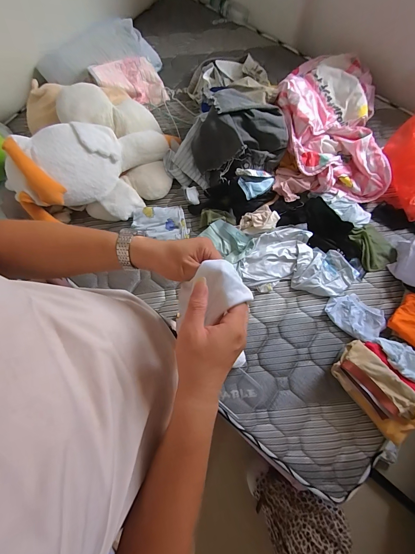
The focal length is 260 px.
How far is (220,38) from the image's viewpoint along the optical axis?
1261 millimetres

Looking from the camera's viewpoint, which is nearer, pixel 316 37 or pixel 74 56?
pixel 74 56

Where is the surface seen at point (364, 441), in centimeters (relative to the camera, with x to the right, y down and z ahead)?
(48.9, 51.0, 79.8)

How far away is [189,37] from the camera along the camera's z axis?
1289mm

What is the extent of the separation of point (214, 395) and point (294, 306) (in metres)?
0.70

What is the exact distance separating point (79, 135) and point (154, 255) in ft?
2.63

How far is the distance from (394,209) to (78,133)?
121.3cm

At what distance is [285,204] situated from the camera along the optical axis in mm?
974

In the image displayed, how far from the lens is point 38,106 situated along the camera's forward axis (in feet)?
3.30

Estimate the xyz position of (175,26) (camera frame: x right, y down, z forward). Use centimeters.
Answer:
(-16.0, -126.1, 129.5)

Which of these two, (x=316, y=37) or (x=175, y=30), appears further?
(x=316, y=37)

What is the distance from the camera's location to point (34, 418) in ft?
0.61

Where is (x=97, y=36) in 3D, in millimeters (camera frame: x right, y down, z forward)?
(-504, -1097, 1174)

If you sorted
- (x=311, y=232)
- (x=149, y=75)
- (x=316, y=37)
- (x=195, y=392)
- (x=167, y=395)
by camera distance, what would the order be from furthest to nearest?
(x=316, y=37) → (x=149, y=75) → (x=311, y=232) → (x=167, y=395) → (x=195, y=392)

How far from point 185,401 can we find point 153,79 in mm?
1382

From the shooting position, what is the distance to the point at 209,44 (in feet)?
4.17

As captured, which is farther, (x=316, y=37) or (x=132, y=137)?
(x=316, y=37)

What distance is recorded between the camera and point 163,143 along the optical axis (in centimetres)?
101.7

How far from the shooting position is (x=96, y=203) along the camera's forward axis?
963 mm

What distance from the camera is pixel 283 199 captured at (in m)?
0.97

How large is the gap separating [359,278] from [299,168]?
0.46 metres

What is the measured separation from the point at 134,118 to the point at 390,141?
978mm

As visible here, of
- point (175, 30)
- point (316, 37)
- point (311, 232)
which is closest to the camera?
point (311, 232)
